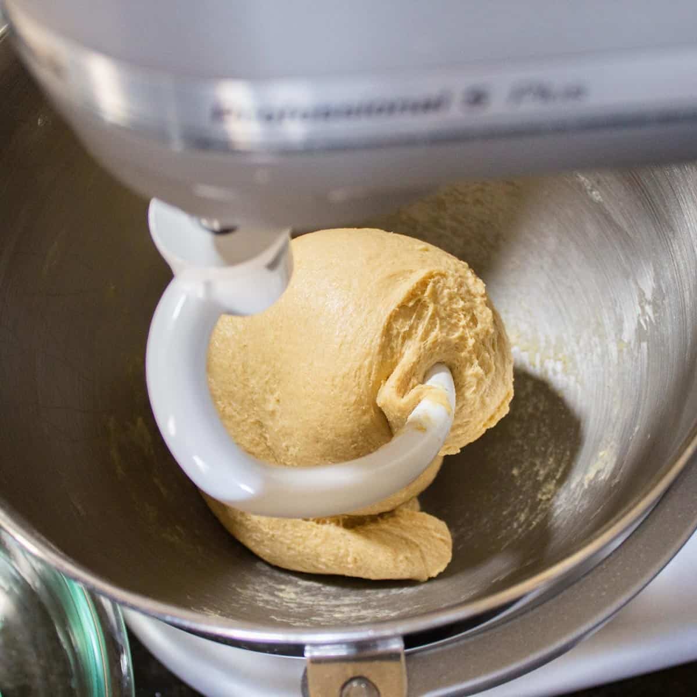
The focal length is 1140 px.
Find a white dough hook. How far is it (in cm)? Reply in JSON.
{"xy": [196, 403], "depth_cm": 32.9}
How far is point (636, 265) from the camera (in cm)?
46.4
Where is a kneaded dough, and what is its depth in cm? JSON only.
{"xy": [355, 382], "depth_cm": 43.9}
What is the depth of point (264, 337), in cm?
45.5
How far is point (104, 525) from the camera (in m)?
0.41
